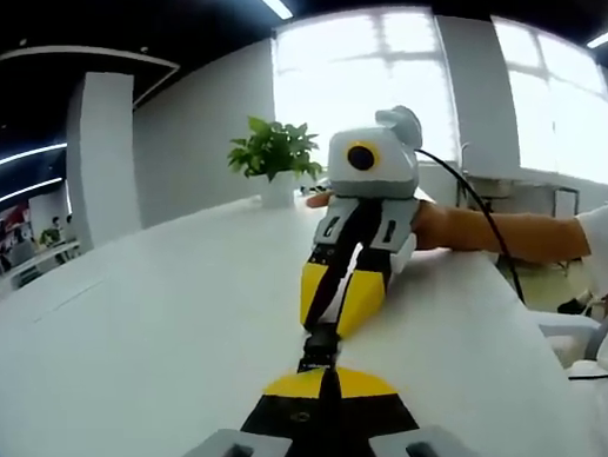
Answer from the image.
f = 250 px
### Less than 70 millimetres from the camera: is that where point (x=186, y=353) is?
No

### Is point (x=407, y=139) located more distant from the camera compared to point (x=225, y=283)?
No

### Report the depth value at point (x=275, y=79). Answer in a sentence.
I'd estimate 2210 millimetres.

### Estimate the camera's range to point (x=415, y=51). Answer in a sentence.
I'd estimate 1712 millimetres.

